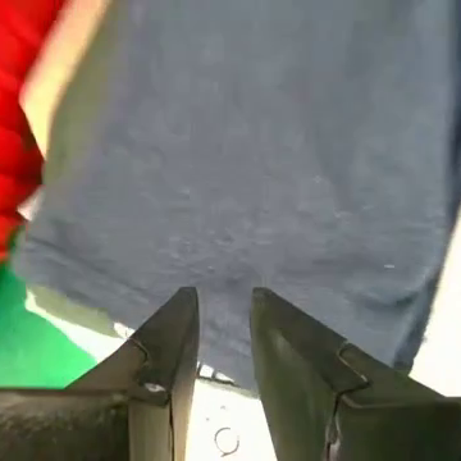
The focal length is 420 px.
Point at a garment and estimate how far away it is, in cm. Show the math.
Location: (252, 126)
Edges: (46, 194), (455, 194)
Size in the image = 455 − 46 = 409 px
True size ≈ 18.1 cm
Distance from the camera = focal length × true size ÷ size in the image = 420 × 18.1 ÷ 409 = 18.6 cm
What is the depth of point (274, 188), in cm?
19.1
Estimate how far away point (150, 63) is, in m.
0.191
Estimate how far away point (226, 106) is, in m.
0.192
